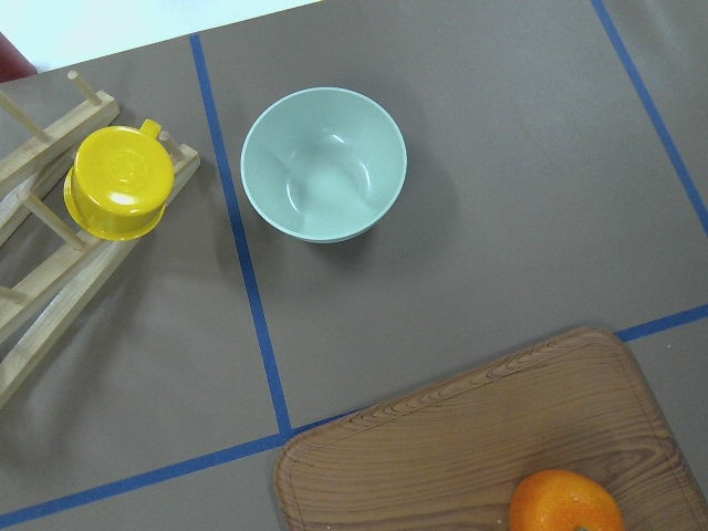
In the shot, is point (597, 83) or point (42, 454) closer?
point (42, 454)

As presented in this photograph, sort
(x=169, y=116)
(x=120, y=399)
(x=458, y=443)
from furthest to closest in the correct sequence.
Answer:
(x=169, y=116) > (x=120, y=399) > (x=458, y=443)

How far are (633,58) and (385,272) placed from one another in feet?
1.084

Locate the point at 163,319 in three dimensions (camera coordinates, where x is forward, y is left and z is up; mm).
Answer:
(445, 165, -44)

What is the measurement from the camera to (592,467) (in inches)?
15.49

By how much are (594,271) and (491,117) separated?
0.562 ft

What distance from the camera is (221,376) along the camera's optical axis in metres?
0.430

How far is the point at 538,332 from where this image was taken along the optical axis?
1.419 ft

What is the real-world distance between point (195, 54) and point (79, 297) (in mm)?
262

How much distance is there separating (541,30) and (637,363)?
335 millimetres

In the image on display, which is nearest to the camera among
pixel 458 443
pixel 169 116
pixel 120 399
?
pixel 458 443

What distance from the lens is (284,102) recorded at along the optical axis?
43.2 centimetres

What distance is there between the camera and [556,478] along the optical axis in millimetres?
357

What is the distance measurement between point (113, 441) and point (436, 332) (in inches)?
11.02

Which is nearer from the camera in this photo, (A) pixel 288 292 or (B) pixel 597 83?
(A) pixel 288 292

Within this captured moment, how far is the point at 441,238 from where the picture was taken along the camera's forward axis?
458 millimetres

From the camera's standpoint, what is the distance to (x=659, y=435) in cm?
39.9

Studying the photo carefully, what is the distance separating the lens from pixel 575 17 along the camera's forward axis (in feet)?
1.711

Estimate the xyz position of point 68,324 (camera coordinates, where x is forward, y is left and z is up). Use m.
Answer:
(0.441, 0.246, -0.048)

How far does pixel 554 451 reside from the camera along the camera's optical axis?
397 mm

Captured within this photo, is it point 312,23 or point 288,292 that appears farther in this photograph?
point 312,23

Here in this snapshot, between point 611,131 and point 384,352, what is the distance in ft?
0.981

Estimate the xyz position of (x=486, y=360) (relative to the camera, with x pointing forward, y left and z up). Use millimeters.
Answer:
(427, -109, -76)
